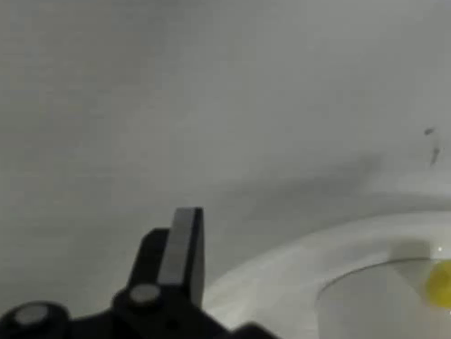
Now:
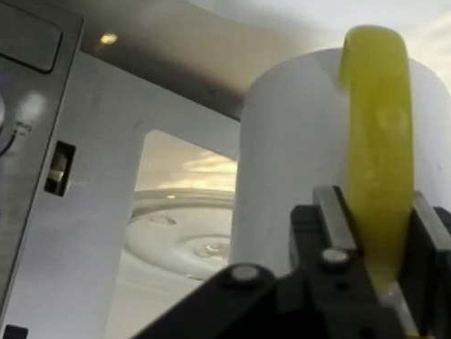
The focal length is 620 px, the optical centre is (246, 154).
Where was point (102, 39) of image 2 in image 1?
out of view
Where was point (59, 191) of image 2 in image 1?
out of view
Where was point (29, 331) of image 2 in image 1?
out of view
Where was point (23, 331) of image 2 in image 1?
out of view
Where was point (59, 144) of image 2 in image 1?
out of view
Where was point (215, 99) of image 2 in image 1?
out of view
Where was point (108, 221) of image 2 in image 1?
out of view
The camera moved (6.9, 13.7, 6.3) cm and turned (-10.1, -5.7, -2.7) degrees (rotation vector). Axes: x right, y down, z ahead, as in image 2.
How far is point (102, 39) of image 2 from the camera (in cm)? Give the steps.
Same point in image 1: out of view, so can't triangulate
Depth: about 34.6 cm
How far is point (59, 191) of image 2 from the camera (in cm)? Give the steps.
Same point in image 1: out of view, so can't triangulate
Depth: about 29.8 cm
